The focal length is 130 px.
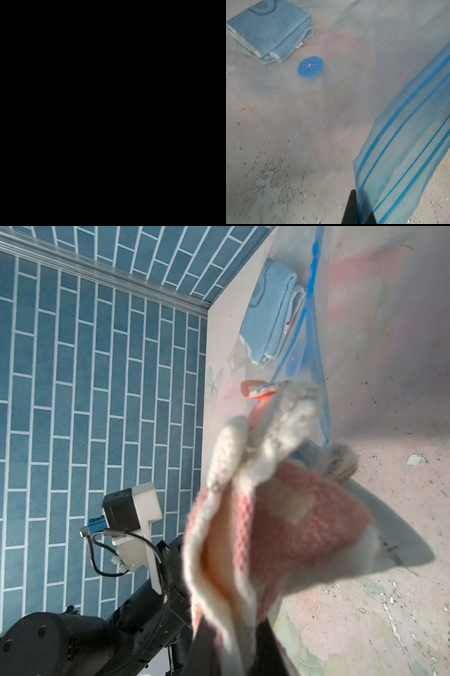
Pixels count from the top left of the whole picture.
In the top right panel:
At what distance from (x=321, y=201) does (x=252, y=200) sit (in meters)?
0.101

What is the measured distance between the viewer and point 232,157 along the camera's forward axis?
0.228m

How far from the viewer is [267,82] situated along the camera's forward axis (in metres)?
0.274

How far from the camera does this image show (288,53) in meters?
0.297

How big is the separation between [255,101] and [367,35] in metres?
0.280

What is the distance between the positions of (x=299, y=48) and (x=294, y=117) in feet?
0.493

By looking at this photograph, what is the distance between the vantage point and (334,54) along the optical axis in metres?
0.295

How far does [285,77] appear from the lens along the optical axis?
27.7 centimetres

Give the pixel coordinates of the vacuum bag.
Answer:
[357,48]

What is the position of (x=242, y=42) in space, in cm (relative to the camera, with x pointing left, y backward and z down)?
(18.8, -29.8, -13.1)

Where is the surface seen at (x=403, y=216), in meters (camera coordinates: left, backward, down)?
(-0.105, -0.180, 0.158)

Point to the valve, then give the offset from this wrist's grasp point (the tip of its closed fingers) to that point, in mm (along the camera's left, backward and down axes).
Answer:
[310,66], offset (71, -194, -144)

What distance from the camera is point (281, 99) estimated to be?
260 millimetres

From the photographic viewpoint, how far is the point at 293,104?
256 mm

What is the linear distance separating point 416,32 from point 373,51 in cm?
13.9

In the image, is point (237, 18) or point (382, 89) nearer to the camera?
point (382, 89)

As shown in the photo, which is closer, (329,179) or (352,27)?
(329,179)

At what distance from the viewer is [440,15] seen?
340 mm
